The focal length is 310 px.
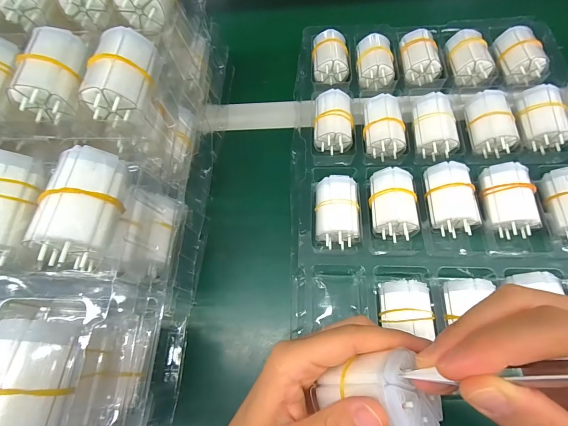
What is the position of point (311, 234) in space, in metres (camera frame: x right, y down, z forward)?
(0.025, 0.020, 0.281)

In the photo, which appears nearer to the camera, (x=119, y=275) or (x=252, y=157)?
(x=119, y=275)

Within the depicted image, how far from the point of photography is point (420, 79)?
0.357 meters

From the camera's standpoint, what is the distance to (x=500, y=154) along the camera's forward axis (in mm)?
308

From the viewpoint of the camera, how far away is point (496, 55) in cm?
35.7

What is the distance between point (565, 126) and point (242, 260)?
0.327 m

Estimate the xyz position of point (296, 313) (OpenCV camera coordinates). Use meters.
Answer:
(0.011, 0.088, 0.272)

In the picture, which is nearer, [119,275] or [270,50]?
[119,275]

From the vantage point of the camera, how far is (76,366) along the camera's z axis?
163mm

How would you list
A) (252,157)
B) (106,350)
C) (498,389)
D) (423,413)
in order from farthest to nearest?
(252,157) > (106,350) > (423,413) > (498,389)

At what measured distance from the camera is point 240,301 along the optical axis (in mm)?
287

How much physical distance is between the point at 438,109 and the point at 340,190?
0.135 m

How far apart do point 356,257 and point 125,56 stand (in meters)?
0.240

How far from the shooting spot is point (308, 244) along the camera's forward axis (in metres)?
0.278

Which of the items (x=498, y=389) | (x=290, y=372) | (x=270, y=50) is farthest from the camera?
(x=270, y=50)

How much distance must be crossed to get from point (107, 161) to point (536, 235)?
35.3cm

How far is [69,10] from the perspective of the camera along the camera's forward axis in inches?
10.05

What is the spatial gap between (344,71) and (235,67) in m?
0.141

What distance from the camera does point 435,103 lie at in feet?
1.026

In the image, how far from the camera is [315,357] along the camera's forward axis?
170 millimetres

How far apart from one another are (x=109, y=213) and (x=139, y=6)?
0.174 m

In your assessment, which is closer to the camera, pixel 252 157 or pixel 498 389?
pixel 498 389

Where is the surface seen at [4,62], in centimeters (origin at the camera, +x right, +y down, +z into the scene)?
(-20.2, -10.9, 22.5)
